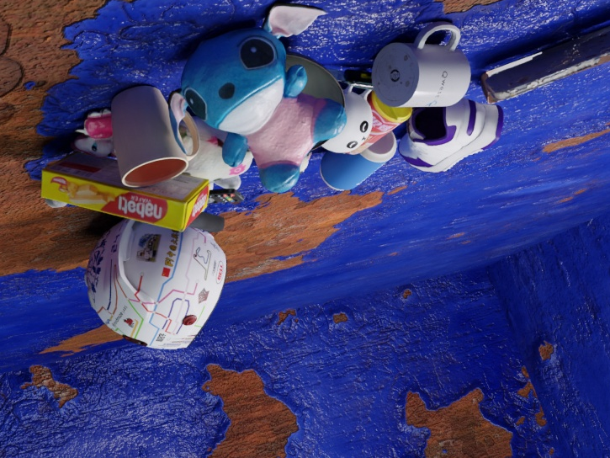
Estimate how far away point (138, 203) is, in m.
0.979
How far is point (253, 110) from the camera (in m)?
0.826
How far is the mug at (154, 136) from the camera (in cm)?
94.2
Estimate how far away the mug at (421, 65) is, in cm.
101.1
